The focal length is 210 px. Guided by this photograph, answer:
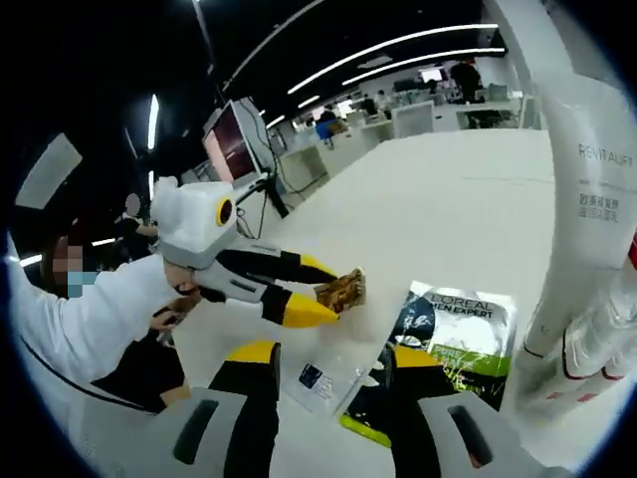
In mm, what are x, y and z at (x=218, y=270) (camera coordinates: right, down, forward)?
(-101, 20, 168)

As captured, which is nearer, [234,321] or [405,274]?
[405,274]

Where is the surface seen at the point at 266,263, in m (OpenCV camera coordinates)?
(-0.070, 0.017, 0.220)

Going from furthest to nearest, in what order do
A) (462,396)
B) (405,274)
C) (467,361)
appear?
(405,274)
(467,361)
(462,396)

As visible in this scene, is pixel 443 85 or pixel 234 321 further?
pixel 443 85

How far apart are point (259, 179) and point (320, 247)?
29.9 centimetres

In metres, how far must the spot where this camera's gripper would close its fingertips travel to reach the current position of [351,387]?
0.07

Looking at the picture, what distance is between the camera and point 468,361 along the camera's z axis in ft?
0.40

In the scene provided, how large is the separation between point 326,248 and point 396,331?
0.21 meters

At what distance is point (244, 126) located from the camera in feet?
1.52

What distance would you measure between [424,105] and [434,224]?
1.72 m

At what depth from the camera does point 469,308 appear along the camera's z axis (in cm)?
16.0

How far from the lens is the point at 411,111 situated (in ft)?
4.50

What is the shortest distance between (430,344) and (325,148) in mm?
3100

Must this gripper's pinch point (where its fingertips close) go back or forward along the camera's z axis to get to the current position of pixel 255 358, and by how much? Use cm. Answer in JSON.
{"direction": "back", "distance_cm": 4.3}

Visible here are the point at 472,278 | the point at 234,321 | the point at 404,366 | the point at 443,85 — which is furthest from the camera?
the point at 443,85

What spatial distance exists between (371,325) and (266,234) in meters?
0.42

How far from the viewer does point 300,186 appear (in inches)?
145.82

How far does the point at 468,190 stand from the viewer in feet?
1.05

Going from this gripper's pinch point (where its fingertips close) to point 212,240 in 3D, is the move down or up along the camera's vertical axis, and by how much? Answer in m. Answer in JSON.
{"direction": "up", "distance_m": 0.061}

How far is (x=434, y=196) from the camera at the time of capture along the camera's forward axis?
352 mm

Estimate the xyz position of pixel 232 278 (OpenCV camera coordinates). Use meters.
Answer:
(-0.087, 0.027, 0.169)

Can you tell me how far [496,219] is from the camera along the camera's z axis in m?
0.23

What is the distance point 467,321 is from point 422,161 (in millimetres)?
507

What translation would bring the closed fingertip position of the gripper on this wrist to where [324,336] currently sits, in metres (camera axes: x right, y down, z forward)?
(-0.018, 0.041, 0.087)

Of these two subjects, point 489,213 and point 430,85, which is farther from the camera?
point 430,85

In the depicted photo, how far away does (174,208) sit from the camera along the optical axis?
0.435 ft
